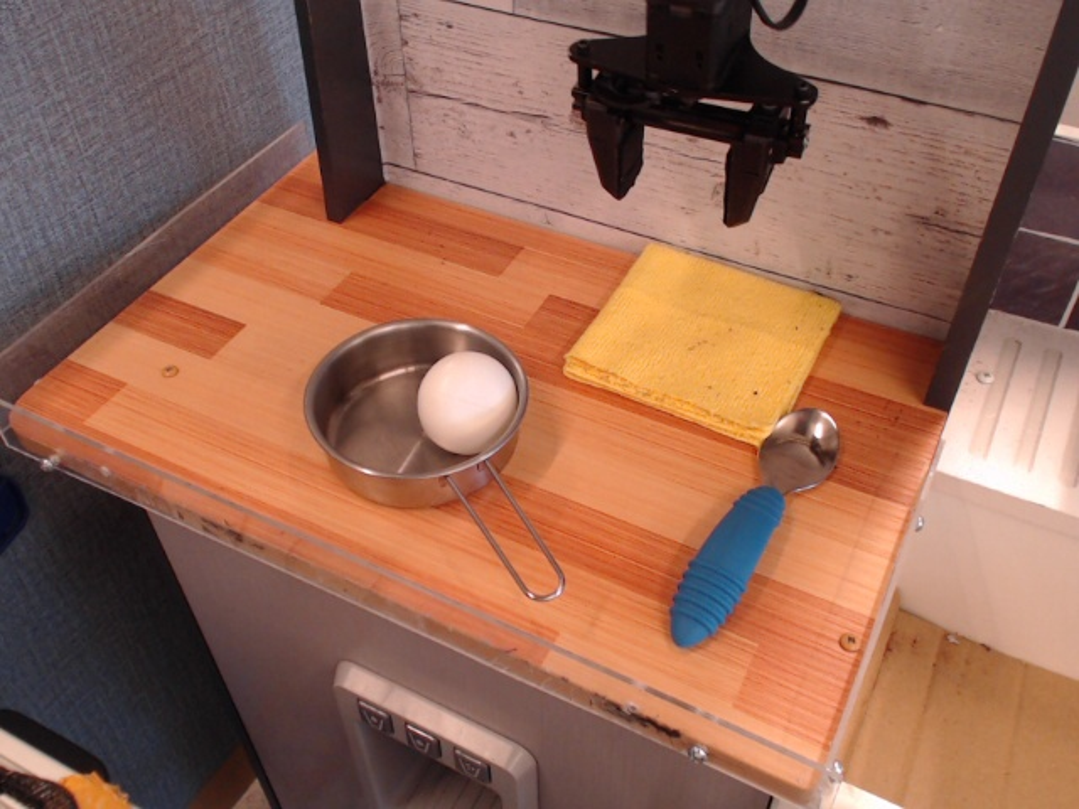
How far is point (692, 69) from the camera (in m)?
0.40
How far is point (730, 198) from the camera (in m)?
0.44
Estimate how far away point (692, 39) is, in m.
0.39
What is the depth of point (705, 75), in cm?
40.1
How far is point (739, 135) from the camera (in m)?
0.42
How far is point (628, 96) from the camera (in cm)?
43.9
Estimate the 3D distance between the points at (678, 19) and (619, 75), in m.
0.04
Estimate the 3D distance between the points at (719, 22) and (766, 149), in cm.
5.4
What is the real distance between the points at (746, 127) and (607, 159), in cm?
6.5
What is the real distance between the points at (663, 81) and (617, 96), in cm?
3.2
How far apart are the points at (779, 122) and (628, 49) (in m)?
0.07
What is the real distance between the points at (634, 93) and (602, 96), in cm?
1.5
